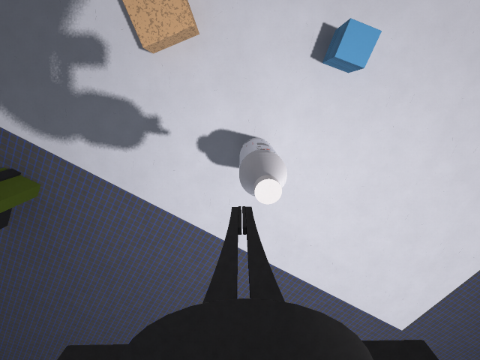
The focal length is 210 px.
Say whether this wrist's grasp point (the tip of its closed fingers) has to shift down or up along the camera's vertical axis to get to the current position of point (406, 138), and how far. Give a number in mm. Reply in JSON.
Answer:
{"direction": "up", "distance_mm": 100}

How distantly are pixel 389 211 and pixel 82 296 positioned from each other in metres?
2.04

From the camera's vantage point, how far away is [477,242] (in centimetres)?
45.7

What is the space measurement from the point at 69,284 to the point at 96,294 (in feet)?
0.68

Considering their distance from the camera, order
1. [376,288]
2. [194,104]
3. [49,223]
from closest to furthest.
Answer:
[194,104]
[376,288]
[49,223]

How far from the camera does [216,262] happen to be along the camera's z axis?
1.44m

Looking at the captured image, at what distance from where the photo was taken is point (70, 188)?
1253 millimetres

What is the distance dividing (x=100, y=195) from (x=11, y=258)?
34.87 inches

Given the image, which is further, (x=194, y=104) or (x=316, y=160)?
(x=316, y=160)

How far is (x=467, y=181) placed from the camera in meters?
0.41

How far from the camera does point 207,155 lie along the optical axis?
15.46 inches

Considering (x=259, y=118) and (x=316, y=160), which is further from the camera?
(x=316, y=160)

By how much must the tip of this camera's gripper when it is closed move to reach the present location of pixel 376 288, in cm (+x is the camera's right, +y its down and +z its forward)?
(33.5, 24.3, 34.3)

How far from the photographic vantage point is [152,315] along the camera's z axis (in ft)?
5.32

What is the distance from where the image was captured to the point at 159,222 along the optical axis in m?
1.33

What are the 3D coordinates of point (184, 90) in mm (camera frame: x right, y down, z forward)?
(-96, -154, 354)

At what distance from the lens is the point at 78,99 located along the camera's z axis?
14.15 inches

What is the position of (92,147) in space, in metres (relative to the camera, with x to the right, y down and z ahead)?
(-0.278, -0.062, 0.388)

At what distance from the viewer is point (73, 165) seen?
1.20m

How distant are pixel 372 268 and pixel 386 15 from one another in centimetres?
49.7

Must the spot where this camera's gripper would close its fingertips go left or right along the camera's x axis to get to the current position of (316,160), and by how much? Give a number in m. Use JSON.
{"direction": "right", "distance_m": 0.145}

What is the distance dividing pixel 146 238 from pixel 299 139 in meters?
1.32

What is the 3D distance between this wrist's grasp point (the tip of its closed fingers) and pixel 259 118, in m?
0.25

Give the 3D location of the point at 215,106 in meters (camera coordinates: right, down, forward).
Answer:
(-0.044, -0.130, 0.362)

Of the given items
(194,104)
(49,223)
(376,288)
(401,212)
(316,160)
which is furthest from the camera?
(49,223)

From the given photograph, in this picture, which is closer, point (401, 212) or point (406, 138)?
point (406, 138)

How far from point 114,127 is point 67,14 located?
0.17m
